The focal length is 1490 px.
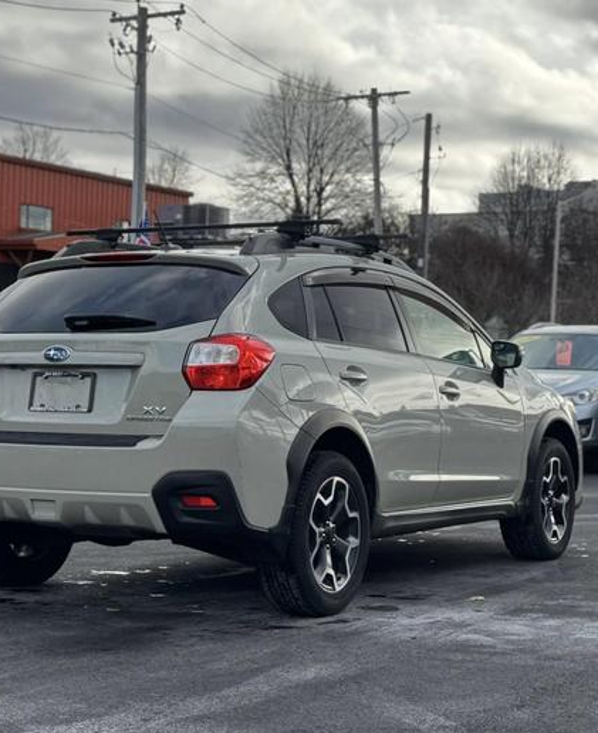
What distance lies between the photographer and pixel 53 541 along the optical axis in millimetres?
7747

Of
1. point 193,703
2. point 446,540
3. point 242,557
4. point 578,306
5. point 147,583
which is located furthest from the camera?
point 578,306

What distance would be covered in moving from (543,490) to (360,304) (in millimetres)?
2299

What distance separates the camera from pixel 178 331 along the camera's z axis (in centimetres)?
650

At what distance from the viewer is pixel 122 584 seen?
7.87 metres

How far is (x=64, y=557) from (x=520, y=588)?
2.43m

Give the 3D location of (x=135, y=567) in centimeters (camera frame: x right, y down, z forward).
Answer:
(-93, 115, 848)

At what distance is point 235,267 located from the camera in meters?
6.81

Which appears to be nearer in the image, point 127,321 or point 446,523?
point 127,321

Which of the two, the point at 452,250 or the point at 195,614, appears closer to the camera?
the point at 195,614

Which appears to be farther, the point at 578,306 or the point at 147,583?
the point at 578,306

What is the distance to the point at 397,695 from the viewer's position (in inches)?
209

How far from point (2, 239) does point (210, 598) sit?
137 feet

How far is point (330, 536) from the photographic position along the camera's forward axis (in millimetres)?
6874

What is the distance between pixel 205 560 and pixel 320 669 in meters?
3.26

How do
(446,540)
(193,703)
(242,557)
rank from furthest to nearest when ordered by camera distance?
1. (446,540)
2. (242,557)
3. (193,703)

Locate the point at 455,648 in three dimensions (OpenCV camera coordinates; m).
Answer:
(0.65, 1.17, 6.20)

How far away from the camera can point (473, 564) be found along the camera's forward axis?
9036mm

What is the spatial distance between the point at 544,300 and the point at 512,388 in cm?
6302

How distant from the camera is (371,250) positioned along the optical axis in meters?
8.03

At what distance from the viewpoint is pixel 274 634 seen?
21.1 feet

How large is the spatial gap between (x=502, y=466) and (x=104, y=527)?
9.94ft

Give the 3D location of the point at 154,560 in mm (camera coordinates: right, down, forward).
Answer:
(-859, 1150, 8814)
